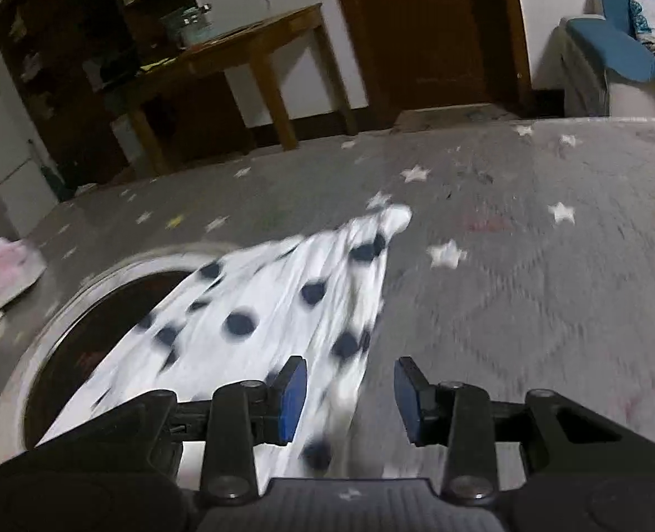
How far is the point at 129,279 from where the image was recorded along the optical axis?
0.403 m

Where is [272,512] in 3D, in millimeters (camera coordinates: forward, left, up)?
(51, 8, -35)

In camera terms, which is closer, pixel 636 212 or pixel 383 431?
pixel 383 431

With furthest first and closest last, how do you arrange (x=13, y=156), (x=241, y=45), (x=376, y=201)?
(x=13, y=156) > (x=241, y=45) > (x=376, y=201)

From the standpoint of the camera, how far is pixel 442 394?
0.308 feet

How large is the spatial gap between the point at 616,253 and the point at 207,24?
209.1 cm

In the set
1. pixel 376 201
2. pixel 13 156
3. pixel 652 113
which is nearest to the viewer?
pixel 376 201

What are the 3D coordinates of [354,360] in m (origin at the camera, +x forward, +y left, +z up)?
(0.226, -0.015, -0.053)

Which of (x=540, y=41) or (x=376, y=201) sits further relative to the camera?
(x=540, y=41)

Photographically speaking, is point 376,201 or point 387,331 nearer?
point 387,331

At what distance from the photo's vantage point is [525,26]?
60.95 inches

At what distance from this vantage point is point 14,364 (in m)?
0.353

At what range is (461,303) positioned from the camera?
0.243 metres

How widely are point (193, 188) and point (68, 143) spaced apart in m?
3.670

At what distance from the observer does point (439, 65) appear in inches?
79.49

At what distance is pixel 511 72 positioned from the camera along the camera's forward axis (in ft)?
6.140

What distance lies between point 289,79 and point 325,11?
0.465 metres

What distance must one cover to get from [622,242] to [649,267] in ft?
0.099

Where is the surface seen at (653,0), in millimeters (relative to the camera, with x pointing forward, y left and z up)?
(1044, -1347, 1126)

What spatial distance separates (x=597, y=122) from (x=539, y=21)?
5.431 ft

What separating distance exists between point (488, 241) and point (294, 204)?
7.70 inches

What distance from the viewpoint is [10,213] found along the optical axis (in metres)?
2.580

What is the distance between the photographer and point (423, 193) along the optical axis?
348 millimetres
